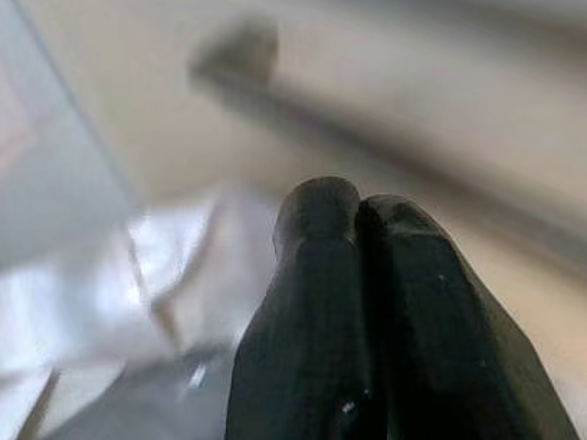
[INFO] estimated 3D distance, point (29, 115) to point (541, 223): 386 mm.
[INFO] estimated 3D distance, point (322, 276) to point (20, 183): 427 mm.
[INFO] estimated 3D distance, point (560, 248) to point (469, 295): 75 mm.
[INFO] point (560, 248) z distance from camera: 127 mm.
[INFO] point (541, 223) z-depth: 128 mm.
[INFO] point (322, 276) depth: 66 mm.
